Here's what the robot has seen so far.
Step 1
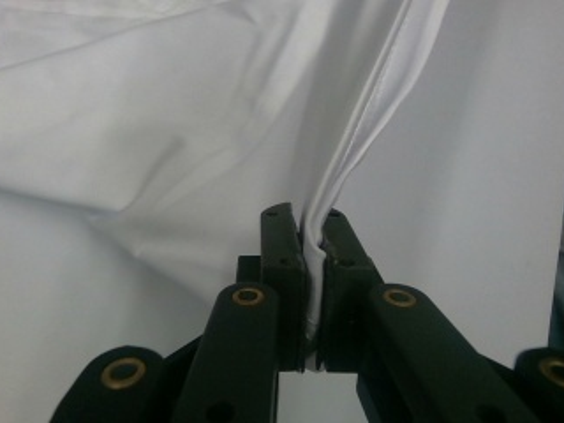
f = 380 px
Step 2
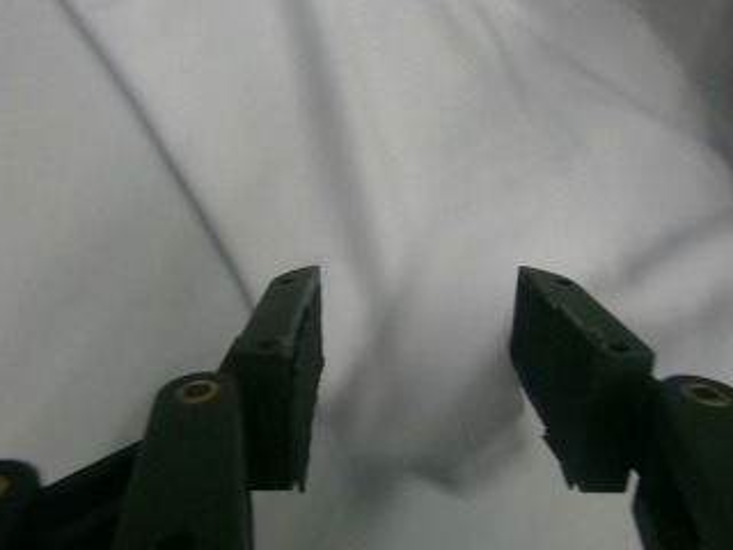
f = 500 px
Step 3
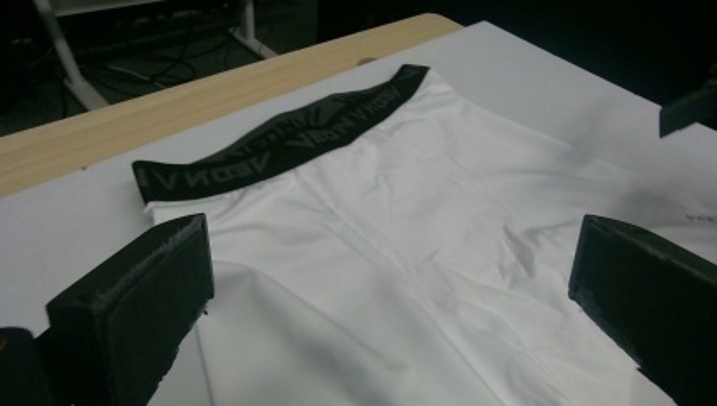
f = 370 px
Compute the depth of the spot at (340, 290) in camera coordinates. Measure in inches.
9.5

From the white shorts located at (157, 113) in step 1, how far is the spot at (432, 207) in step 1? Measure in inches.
5.4

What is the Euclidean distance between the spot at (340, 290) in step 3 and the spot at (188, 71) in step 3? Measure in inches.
67.1

